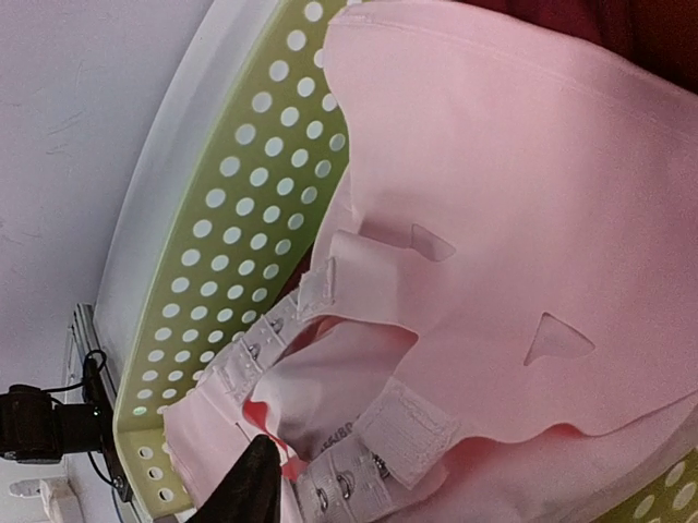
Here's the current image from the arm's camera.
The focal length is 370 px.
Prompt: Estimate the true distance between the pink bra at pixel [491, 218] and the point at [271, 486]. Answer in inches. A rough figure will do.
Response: The distance of the pink bra at pixel [491, 218] from the point at [271, 486] is about 4 inches.

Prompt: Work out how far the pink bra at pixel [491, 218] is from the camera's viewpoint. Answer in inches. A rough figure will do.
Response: From the lens, the pink bra at pixel [491, 218] is about 4 inches away.

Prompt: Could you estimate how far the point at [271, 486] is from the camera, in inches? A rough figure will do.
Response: From the lens, the point at [271, 486] is about 3 inches away.

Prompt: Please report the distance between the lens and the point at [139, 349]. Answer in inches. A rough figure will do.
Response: The distance between the lens and the point at [139, 349] is 7 inches.

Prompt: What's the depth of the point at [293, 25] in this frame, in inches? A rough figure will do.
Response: From the lens, the point at [293, 25] is about 5 inches away.

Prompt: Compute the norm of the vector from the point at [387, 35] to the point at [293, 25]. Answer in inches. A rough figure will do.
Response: The estimated distance from the point at [293, 25] to the point at [387, 35] is 2 inches.

